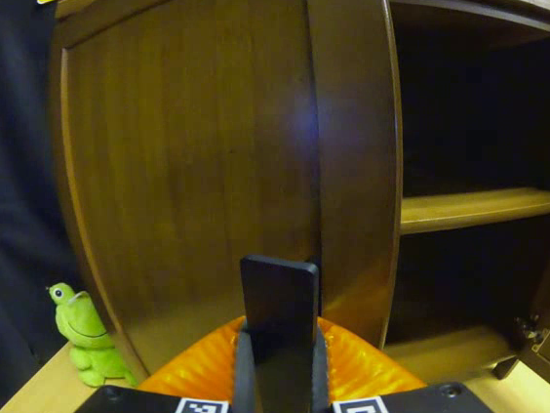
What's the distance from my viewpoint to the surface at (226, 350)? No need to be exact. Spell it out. eleven centimetres
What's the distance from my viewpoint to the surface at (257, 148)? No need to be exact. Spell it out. fourteen centimetres
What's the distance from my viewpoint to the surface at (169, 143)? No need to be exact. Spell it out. sixteen centimetres
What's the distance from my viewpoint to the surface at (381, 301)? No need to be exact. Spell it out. thirteen centimetres
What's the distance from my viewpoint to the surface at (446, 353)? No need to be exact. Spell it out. thirty-eight centimetres
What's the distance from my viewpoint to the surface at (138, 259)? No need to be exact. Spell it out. twenty-one centimetres
